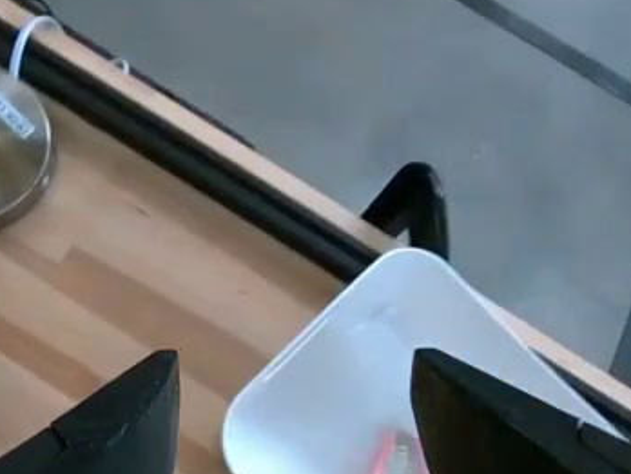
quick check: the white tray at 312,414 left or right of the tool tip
right
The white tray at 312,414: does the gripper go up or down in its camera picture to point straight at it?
down
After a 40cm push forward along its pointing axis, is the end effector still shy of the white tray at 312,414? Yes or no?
no
